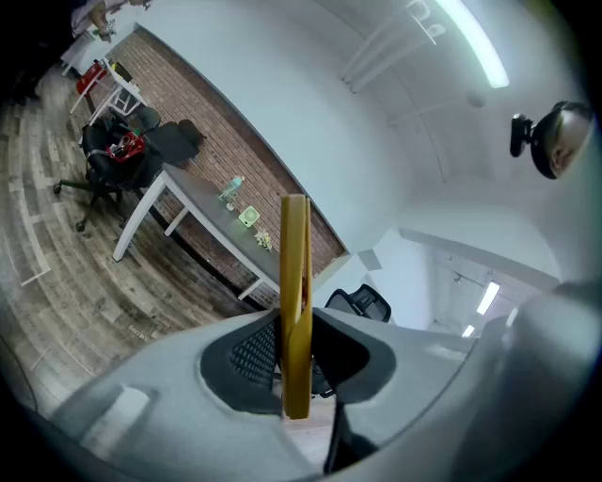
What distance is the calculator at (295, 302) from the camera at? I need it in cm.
8.8 centimetres
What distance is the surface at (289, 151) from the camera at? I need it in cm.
128.0 centimetres
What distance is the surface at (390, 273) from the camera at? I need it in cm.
209.0 centimetres
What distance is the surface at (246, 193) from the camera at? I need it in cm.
138.8 centimetres
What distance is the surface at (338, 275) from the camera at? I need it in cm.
171.8 centimetres
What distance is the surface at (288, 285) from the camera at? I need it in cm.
9.0 centimetres
